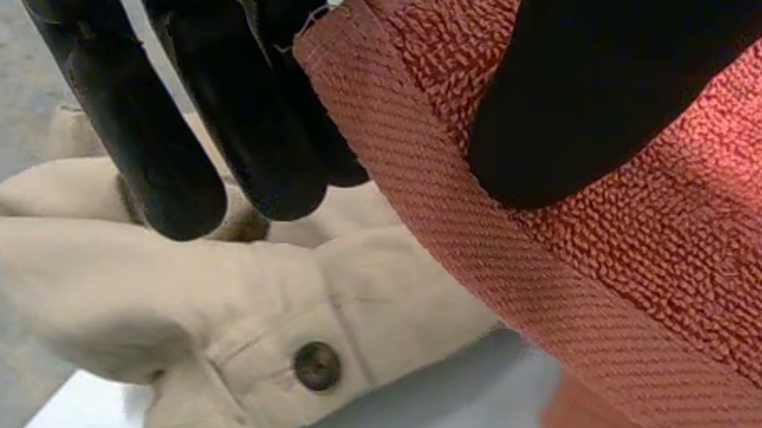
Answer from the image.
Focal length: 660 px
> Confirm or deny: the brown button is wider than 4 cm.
No.
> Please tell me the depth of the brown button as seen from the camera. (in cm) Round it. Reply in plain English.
Depth: 24 cm.
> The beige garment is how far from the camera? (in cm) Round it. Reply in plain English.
Estimated at 26 cm.
